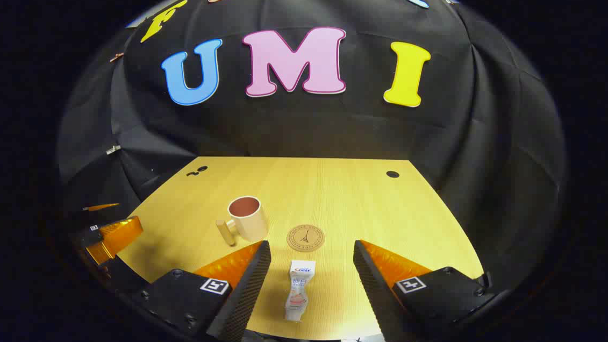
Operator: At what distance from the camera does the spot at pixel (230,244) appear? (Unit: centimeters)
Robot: 32.9
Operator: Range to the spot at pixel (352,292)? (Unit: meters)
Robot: 0.227
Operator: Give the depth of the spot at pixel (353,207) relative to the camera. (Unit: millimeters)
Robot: 451
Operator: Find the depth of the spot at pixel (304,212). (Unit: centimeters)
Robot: 45.0
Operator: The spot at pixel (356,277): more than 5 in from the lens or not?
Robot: yes
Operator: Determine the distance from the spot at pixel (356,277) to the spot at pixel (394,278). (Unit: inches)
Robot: 9.7
